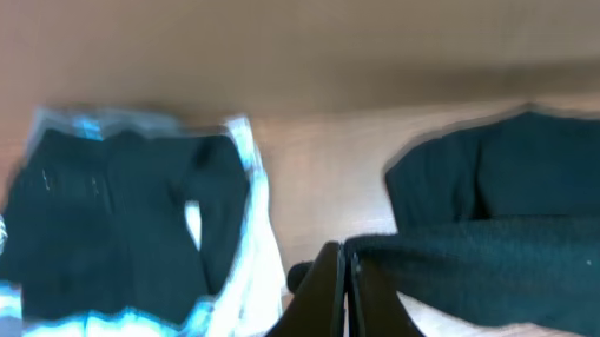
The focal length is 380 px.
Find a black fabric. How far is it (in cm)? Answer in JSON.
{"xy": [100, 255], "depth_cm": 32.5}
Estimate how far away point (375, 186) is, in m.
0.49
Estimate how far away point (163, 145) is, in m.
0.36
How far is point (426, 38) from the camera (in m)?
0.38
